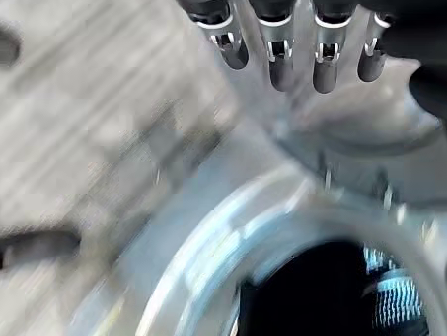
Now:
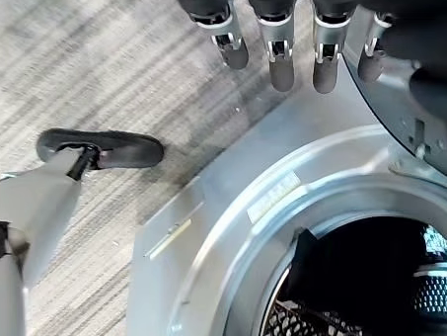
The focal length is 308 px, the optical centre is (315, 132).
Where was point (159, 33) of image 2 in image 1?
[60, 115]
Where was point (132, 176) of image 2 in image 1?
[47, 272]
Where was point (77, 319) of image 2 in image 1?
out of view
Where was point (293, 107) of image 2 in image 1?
[215, 161]
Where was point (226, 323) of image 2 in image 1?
out of view
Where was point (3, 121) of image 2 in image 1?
out of view
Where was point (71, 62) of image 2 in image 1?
out of view
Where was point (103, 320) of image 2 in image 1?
out of view
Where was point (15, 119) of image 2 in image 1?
out of view
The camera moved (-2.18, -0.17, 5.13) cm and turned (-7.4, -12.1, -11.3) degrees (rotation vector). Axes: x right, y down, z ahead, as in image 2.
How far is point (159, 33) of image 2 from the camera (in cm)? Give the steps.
Same point in image 1: (60, 115)
Lens distortion: small
Without the rotation = (60, 115) rotated by (7.4, 12.1, 11.3) degrees = (160, 41)
Disparity in y = 41 − 33 = 8 px, too small to triangulate
Depth ≈ 53.5 cm
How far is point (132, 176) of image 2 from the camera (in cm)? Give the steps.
Same point in image 1: (47, 272)
Lens distortion: small
Without the rotation = (47, 272) rotated by (7.4, 12.1, 11.3) degrees = (137, 172)
Disparity in x = 137 − 132 = 5 px, too small to triangulate
Depth ≈ 61.1 cm
